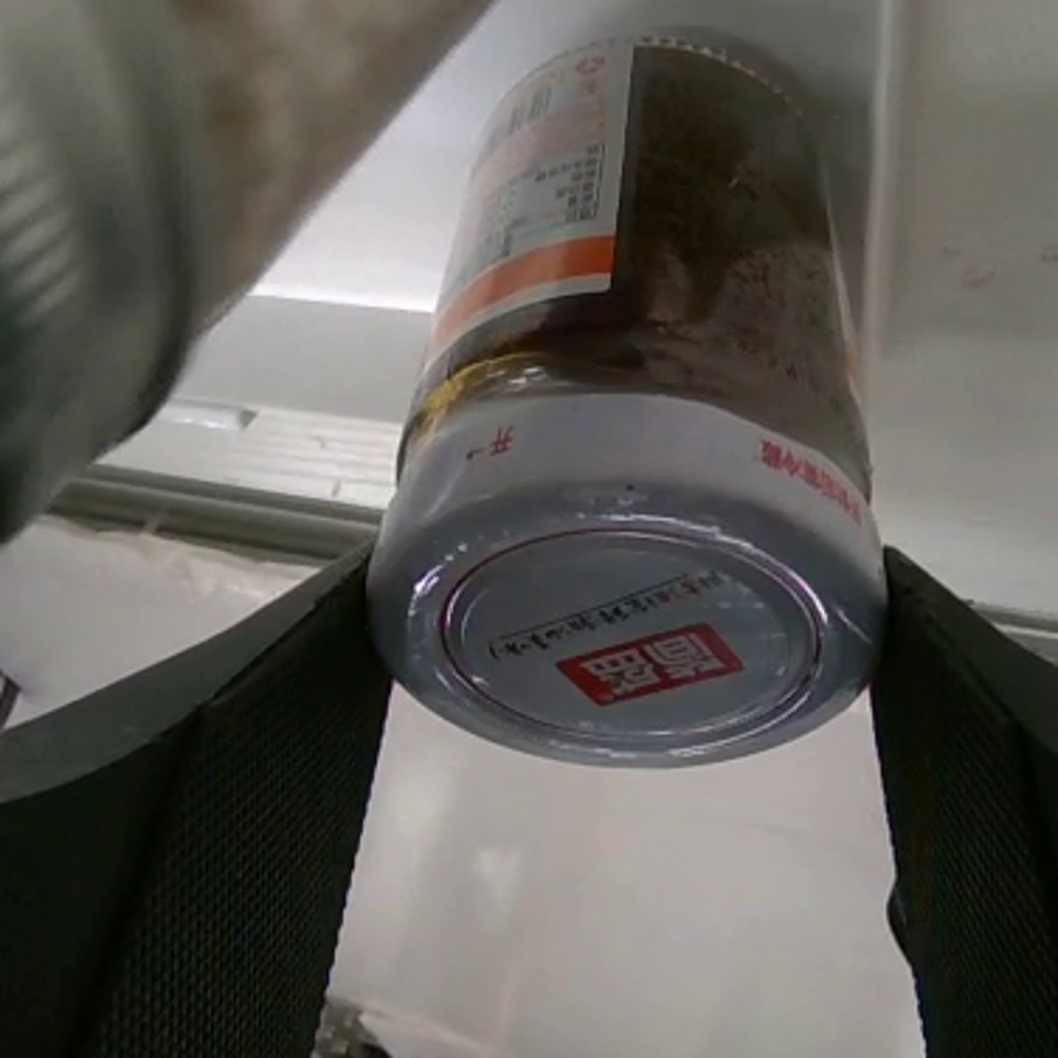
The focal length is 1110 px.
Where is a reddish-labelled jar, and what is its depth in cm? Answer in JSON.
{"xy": [640, 291], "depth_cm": 13.0}
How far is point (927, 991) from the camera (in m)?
0.112
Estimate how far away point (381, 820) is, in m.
0.474
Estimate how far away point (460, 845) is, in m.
0.468
